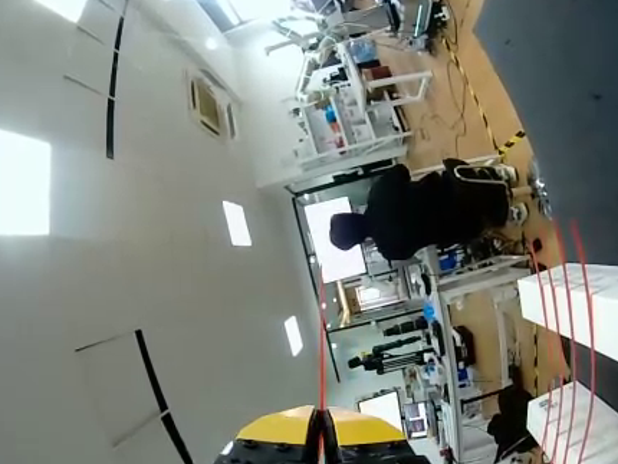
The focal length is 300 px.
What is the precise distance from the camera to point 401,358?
3.717 m

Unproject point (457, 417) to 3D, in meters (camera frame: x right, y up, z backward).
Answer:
(1.030, -1.242, -1.610)

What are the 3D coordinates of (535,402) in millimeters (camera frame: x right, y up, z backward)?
(370, -261, -329)

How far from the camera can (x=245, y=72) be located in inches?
199.85

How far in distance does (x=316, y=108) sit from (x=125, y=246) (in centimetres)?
377.8

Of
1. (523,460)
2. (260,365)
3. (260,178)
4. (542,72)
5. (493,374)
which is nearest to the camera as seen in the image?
(542,72)

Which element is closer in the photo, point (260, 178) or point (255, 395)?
point (255, 395)

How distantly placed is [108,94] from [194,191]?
1428 mm

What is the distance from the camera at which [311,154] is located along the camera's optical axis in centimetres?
461.5

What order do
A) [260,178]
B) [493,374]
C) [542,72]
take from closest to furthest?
[542,72] → [493,374] → [260,178]

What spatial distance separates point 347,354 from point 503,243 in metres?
4.737

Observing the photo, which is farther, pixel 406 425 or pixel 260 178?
pixel 260 178

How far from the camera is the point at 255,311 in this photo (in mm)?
3725

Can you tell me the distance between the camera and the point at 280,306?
183.11 inches

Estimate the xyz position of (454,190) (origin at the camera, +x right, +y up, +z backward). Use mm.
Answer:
(671, 213, -1290)

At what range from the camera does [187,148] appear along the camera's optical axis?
10.094ft

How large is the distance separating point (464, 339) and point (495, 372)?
867 millimetres

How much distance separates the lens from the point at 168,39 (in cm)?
299.1

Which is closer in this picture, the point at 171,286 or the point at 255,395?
the point at 171,286

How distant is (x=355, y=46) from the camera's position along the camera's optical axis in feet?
14.817

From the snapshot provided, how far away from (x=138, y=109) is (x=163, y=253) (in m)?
1.356

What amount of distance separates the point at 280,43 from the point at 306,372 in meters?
4.914

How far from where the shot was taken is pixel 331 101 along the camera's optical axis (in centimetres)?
439.8
